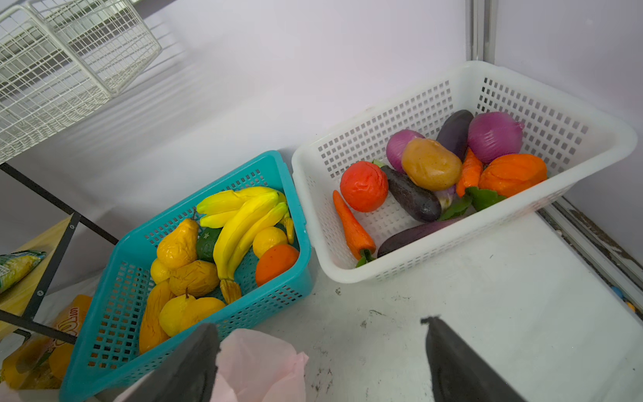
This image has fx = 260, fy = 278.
Q: in the picture how much farther away the surface at 143,177 is than the surface at 81,349
A. 16.2 centimeters B. 42.1 centimeters C. 26.1 centimeters D. 68.0 centimeters
A: A
Q: Give me the depth of the surface at 95,147.
A. 189.9 centimeters B. 94.1 centimeters C. 46.6 centimeters D. 383.2 centimeters
A: C
Q: I'd like the distance from the camera to the surface at 366,159.
A. 79.7 centimeters B. 48.2 centimeters
A: B
Q: Distance of the surface at 166,256 from the lens?
A. 28.3 centimeters B. 45.4 centimeters
A: B
Q: Checking: how far is the surface at 336,111 from my camera right now?
A. 47.8 centimeters B. 23.9 centimeters
A: A
Q: If I drew a straight line from the surface at 81,349 to the surface at 143,177, how long would it be?
A. 6.8 centimeters B. 28.5 centimeters C. 58.5 centimeters D. 13.9 centimeters
A: B
Q: What distance is the surface at 547,185 from the camera at?
A. 111.5 centimeters B. 53.9 centimeters C. 26.1 centimeters D. 12.6 centimeters
A: C
Q: Measure how far the surface at 336,111 and the surface at 166,256 are from each other.
A. 38.4 centimeters B. 68.1 centimeters
A: A
